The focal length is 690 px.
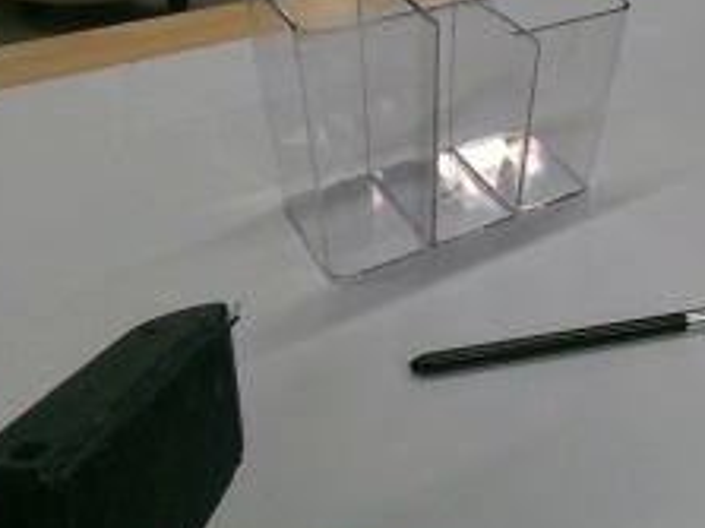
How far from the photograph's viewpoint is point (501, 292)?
0.853ft

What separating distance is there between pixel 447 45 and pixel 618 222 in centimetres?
11.9

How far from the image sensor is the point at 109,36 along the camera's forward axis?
18.44 inches

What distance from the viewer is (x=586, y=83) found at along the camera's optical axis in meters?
0.256

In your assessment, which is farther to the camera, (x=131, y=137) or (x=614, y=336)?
(x=131, y=137)

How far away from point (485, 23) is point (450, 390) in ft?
0.396

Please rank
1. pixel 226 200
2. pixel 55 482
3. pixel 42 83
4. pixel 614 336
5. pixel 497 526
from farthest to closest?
pixel 42 83, pixel 226 200, pixel 614 336, pixel 497 526, pixel 55 482

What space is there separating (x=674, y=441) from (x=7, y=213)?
0.279m

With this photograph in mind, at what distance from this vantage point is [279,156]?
0.267 metres

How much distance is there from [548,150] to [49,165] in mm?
224

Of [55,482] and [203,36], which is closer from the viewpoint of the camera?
[55,482]

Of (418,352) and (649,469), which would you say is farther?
(418,352)

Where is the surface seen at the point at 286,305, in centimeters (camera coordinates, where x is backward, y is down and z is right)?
(-26.4, 1.6, -2.3)

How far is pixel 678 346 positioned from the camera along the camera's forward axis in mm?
234

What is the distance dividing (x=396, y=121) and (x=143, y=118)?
179mm

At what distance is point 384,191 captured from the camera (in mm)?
248

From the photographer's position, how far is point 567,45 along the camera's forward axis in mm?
239

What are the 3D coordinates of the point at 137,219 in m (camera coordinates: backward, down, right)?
(-0.306, -0.018, -0.087)

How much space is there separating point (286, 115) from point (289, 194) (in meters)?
0.043

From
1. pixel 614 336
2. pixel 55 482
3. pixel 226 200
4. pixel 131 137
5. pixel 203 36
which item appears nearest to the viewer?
pixel 55 482

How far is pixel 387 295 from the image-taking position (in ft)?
0.865

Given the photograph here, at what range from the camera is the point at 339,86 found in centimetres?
21.3

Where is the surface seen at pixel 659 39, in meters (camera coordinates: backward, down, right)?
(-0.406, -0.141, 0.190)
